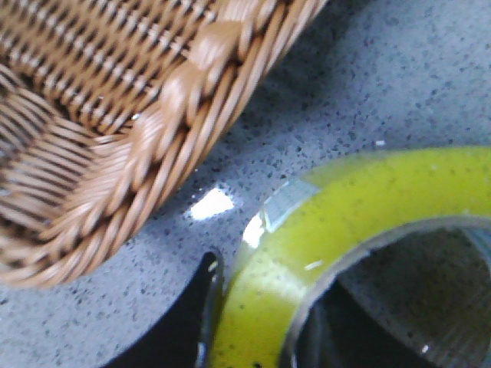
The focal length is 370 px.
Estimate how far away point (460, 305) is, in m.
0.14
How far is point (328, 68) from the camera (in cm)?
16.7
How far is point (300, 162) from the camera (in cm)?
16.9
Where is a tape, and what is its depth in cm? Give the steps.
Location: (362, 198)
Edges: (221, 315), (475, 147)
Size in pixels = √((475 − 221)² + (315 − 147)²) = 305 px
Real size ≈ 6.1 cm
Distance = focal length × real size ÷ size in pixels = 370 × 6.1 ÷ 305 = 7.4 cm
